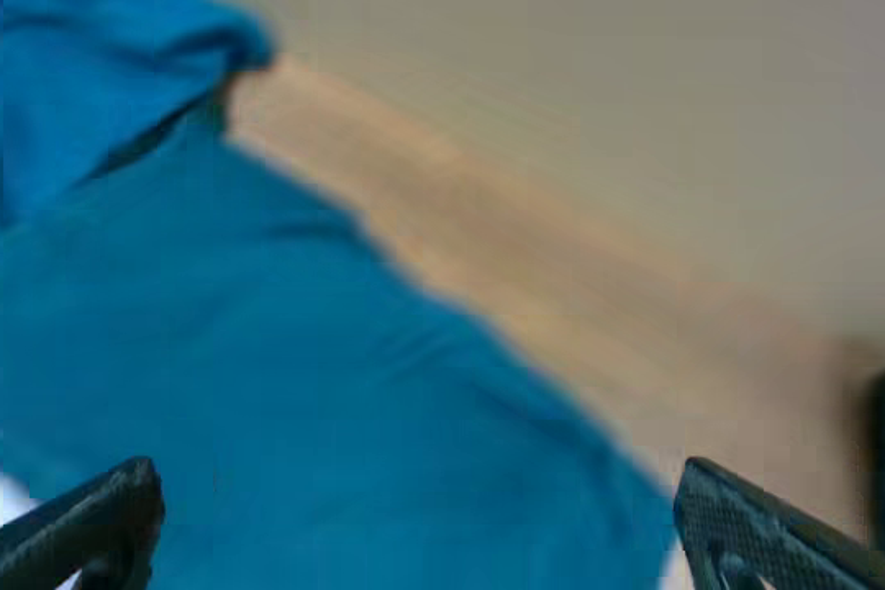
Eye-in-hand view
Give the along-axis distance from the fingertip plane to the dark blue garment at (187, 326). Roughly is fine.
Around 22 centimeters.
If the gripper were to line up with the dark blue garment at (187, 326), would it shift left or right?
Left.
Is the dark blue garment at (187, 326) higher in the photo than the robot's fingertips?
Yes.
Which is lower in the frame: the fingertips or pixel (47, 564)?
Pixel (47, 564).
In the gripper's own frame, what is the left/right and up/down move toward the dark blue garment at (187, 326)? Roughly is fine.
Left 15 centimeters, down 9 centimeters.
